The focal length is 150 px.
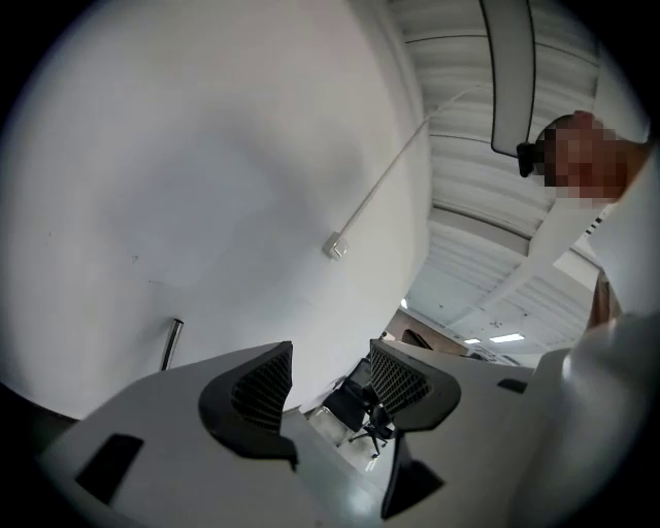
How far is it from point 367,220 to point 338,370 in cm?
152.6

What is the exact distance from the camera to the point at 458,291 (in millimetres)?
2565

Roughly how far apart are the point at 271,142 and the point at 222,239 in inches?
11.56

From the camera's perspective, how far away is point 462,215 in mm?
1368

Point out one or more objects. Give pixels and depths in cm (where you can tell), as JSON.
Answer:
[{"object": "distant chair", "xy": [360, 408], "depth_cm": 149.3}, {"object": "wand", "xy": [172, 342]}]

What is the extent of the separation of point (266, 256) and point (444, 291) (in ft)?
12.254

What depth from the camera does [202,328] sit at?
393 mm

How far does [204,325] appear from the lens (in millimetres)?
396

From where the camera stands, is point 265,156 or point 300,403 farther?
point 300,403

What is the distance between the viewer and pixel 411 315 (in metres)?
5.303

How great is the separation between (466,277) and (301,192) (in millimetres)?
2894

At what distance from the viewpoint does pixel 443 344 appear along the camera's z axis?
4.370 metres

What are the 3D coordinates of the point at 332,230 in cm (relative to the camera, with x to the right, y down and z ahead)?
(1.0, -14.5, 63.8)

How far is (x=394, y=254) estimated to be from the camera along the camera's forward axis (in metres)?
1.230

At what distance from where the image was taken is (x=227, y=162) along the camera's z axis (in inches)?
11.62

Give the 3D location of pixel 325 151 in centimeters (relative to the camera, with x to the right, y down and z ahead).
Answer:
(-1.6, -38.8, 46.1)

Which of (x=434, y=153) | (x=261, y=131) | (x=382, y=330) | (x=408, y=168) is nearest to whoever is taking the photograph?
(x=261, y=131)

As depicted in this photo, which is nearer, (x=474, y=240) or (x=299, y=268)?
(x=299, y=268)
